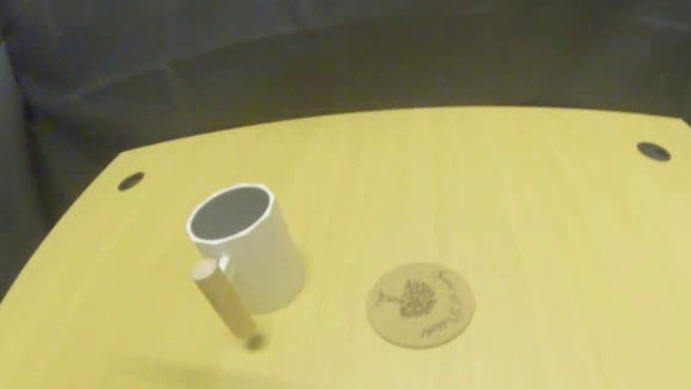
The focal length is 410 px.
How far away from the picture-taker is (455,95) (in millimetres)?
617

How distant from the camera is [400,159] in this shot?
1.754 ft

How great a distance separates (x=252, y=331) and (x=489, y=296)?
0.657 ft

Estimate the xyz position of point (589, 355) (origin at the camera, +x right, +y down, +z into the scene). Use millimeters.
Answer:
(185, 131, 237)

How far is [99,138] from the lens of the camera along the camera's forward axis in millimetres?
845

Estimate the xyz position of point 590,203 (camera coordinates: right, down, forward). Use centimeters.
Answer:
(27.4, -0.1, 39.0)

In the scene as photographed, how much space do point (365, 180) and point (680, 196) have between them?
40.8 centimetres

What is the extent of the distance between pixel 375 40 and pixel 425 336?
506 mm

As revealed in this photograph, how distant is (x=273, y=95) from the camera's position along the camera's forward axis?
2.283 ft

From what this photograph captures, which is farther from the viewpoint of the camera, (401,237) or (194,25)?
(194,25)

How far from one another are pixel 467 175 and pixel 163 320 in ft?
1.29

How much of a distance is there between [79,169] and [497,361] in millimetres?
1119

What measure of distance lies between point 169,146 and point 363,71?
1.399 ft

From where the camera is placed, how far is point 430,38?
1.849 feet

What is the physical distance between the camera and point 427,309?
0.31 metres

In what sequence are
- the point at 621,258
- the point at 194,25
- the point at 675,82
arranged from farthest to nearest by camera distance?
1. the point at 194,25
2. the point at 675,82
3. the point at 621,258

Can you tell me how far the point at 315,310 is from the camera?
0.33 metres

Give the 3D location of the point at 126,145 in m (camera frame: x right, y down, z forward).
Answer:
(-0.518, -0.158, 0.841)

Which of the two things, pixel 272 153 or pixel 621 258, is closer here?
pixel 621 258

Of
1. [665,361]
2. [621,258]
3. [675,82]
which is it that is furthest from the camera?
[675,82]

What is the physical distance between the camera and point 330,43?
611 mm

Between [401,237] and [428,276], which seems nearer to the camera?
[428,276]

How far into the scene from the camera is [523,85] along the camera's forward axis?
0.57 meters
